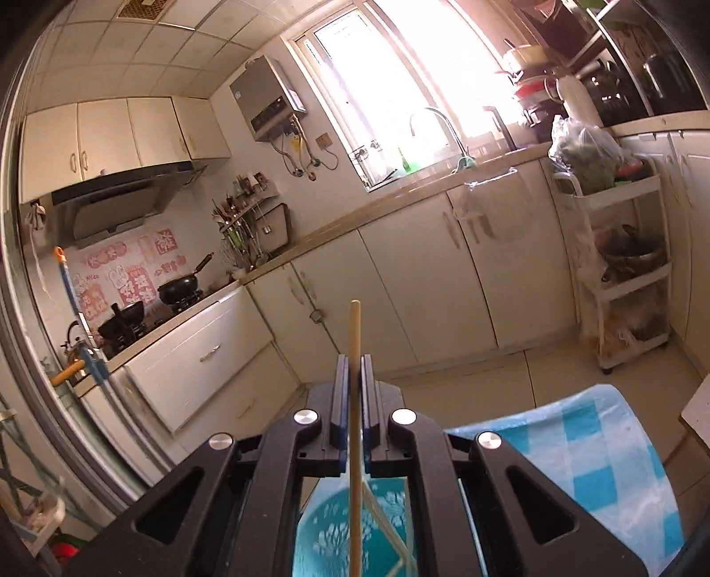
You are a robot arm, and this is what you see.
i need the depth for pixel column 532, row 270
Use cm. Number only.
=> 83.5
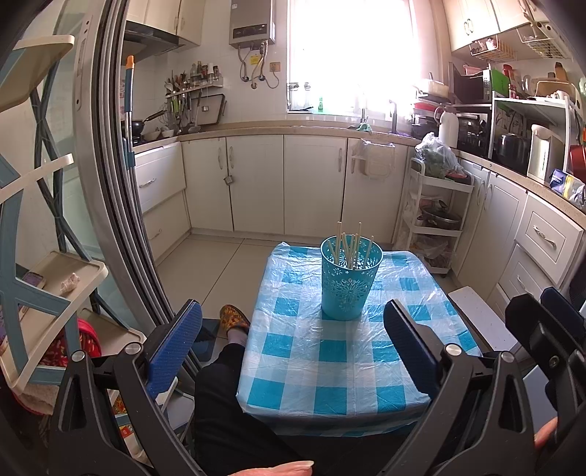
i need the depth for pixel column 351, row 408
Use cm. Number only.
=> 28.8
